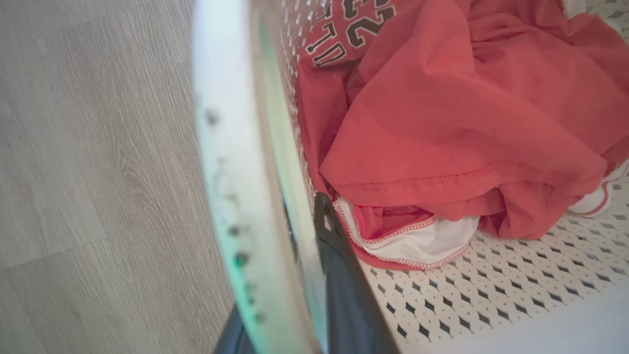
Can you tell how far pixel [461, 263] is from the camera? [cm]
16.6 cm.
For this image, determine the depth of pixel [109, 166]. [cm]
35.4 cm.
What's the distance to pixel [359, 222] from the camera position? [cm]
15.6 cm.
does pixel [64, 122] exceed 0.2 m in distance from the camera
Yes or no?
Yes.
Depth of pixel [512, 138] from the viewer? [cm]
12.1 cm.
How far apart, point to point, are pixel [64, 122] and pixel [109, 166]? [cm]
9.3 cm.
